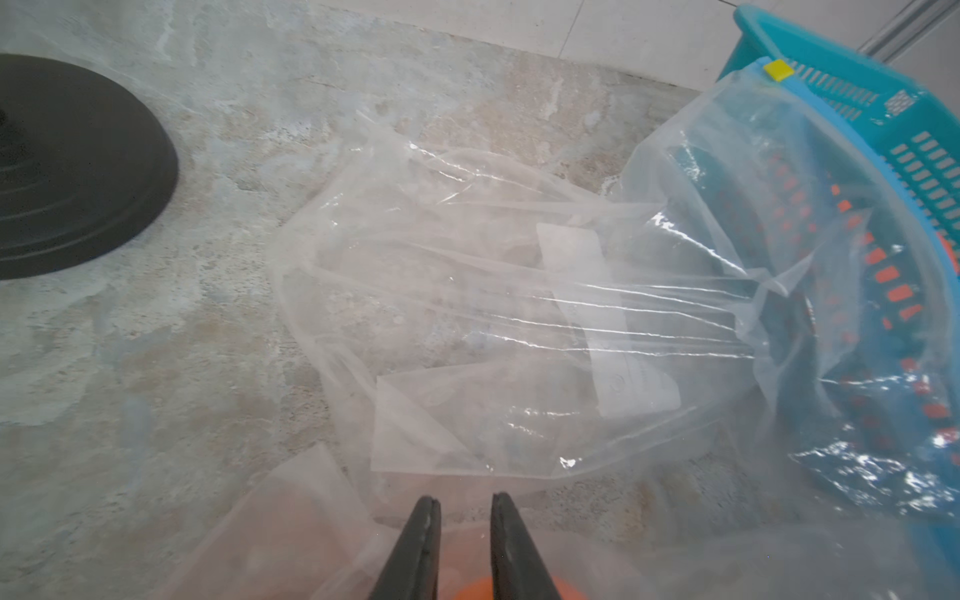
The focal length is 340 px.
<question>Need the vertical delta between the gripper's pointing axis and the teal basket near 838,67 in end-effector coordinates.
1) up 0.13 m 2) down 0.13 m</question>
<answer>1)</answer>
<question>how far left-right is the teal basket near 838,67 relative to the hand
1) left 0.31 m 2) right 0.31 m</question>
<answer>2)</answer>
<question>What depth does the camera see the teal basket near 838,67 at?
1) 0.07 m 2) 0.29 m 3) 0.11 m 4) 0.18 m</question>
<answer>2)</answer>
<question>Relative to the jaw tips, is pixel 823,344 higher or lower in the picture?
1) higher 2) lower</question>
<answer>1)</answer>
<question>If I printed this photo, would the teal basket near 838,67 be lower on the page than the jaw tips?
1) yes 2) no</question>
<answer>2)</answer>
